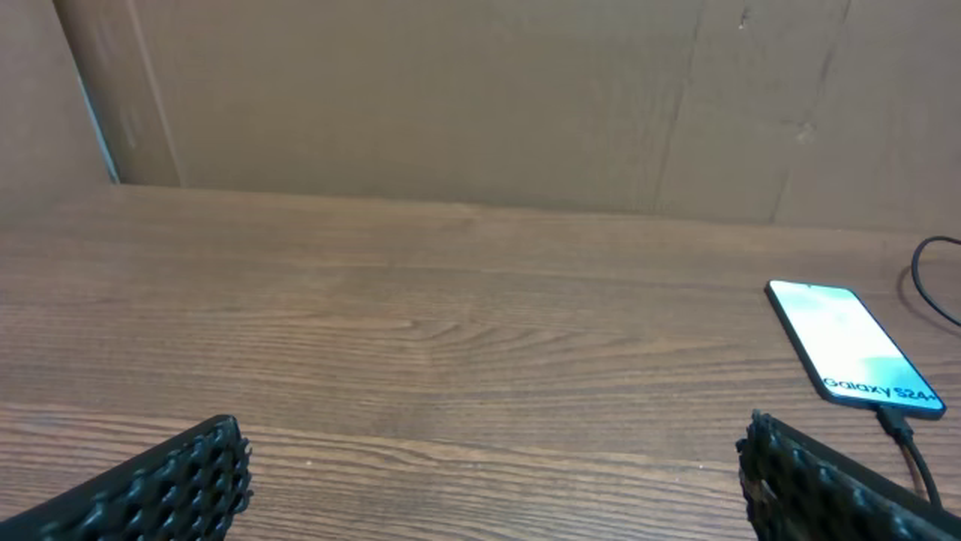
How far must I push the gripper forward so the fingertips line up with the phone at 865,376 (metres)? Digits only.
0.213
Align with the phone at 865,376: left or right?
right
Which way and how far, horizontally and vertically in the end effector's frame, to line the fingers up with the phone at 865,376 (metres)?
right by 0.281 / down by 0.152
